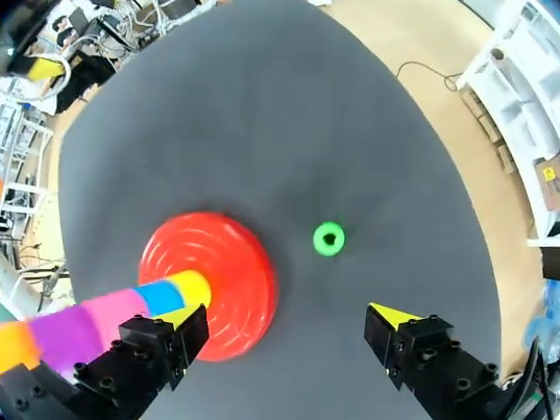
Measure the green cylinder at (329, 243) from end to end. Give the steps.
Actual size ≈ 2.6 cm
Edge pixels: (329, 222), (329, 255)
Size in pixels = 255 - 222 = 33 px
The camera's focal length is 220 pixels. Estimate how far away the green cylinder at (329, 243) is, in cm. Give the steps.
Depth = focal length × actual size / size in pixels = 220 × 2.6 / 33 = 17.3 cm
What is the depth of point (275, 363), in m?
0.222
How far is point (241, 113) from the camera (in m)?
0.240
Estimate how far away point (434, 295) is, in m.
0.208
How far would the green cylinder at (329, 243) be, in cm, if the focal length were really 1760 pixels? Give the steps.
Depth = focal length × actual size / size in pixels = 1760 × 2.6 / 33 = 138.7 cm
